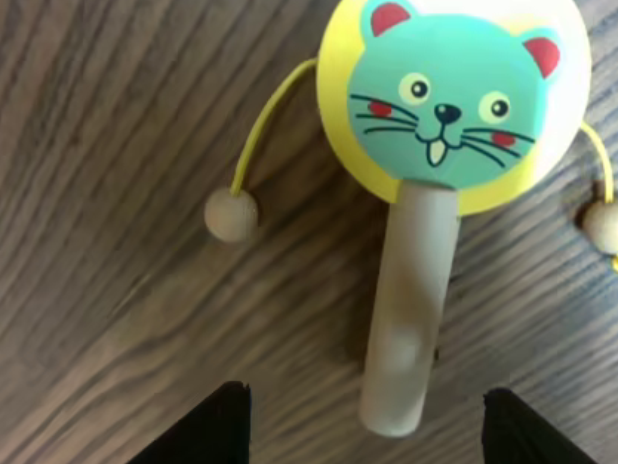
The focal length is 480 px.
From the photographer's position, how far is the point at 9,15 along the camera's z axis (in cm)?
11.1

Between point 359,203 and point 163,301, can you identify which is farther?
point 163,301

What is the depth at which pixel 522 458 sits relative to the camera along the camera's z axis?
0.224ft

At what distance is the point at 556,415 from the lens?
0.391ft

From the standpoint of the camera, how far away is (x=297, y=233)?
116mm

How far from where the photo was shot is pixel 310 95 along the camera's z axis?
10.2 cm

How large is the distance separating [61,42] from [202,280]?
0.062 metres

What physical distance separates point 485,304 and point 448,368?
0.021m

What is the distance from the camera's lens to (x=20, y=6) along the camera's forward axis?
0.360 ft

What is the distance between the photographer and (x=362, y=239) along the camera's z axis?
11.2 cm

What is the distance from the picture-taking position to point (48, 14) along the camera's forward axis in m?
0.109

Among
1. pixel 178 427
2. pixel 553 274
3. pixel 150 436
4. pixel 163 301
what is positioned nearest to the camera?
pixel 178 427

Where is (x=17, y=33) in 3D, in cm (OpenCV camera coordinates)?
(-6.3, -4.3, 11.2)

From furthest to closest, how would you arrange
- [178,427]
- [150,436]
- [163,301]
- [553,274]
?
[150,436], [163,301], [553,274], [178,427]

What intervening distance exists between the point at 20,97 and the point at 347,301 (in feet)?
0.293

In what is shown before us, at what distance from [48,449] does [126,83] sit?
0.125 metres

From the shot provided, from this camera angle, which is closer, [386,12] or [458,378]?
[386,12]

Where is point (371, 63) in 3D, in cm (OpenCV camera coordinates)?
(1.1, -2.9, 8.2)

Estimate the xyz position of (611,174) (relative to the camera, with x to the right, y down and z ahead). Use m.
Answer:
(0.062, -0.012, 0.091)

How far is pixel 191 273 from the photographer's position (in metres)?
0.127

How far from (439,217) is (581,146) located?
0.035m

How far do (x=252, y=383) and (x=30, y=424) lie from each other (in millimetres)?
79

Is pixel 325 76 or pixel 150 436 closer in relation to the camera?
pixel 325 76
